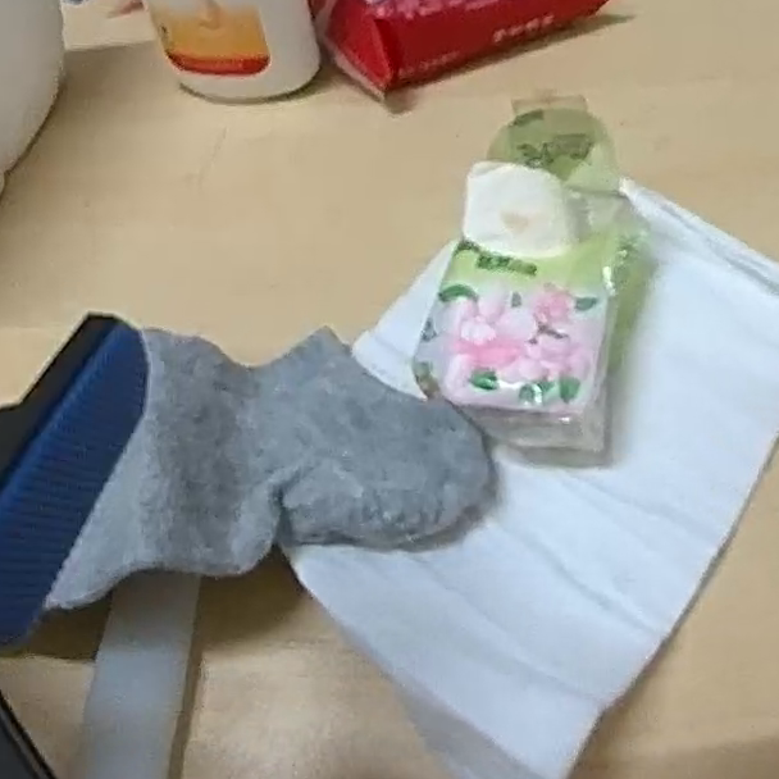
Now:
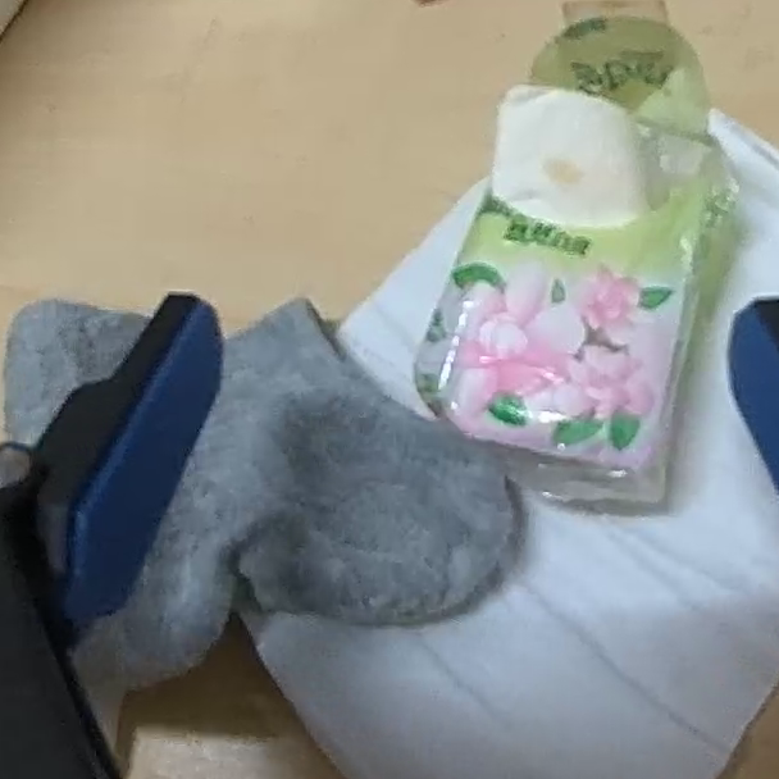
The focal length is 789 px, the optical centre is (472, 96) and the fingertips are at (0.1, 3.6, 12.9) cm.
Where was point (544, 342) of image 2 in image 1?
[508, 333]
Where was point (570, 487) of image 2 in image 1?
[532, 433]
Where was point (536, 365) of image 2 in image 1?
[503, 348]
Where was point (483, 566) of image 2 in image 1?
[466, 498]
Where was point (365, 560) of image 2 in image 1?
[380, 487]
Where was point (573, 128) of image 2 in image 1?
[521, 191]
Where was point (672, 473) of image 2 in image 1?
[609, 435]
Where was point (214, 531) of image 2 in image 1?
[265, 479]
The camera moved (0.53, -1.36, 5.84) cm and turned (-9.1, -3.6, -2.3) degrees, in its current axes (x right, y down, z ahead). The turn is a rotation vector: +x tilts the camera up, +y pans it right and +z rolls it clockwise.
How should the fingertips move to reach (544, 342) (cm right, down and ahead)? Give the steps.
Same point in image 1: (508, 333)
Lens distortion: small
Without the rotation = (508, 333) rotated by (9.1, 3.6, 2.3) degrees = (549, 204)
Parallax in y = 204 - 342 = -138 px
Pixels from centre = 204 - 96 = 108 px
Depth = (focal length · move down - pixels from centre · move ahead) / parallax = (789 · (-1.36) - 108 · 5.84) / (-138) = (-1073.04 - 630.72) / (-138) = -1703.76 / (-138) = 12.3 cm
Right of the camera ≈ 1.2 cm
Down from the camera ≈ 4.0 cm
From the fingertips = (right, down, depth) - fingertips = (1.2, 4.0, 12.3) - (0.1, 3.6, 12.9) = (1.1, 0.4, -0.6) cm
Between the fingers? yes
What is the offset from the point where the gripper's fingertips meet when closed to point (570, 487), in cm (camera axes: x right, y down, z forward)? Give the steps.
Same point in image 1: (532, 433)
Lens distortion: large, but it has little effect on this depth
Without the rotation = (532, 433) rotated by (9.1, 3.6, 2.3) degrees = (567, 298)
Parallax in y = 298 - 487 = -189 px
Pixels from centre = 298 - 96 = 202 px
Depth = (focal length · move down - pixels from centre · move ahead) / parallax = (789 · (-1.36) - 202 · 5.84) / (-189) = (-1073.04 - 1179.68) / (-189) = -2252.72 / (-189) = 11.9 cm
Right of the camera ≈ 1.6 cm
Down from the camera ≈ 6.5 cm
From the fingertips = (right, down, depth) - fingertips = (1.6, 6.5, 11.9) - (0.1, 3.6, 12.9) = (1.5, 2.9, -1.0) cm
Between the fingers? no
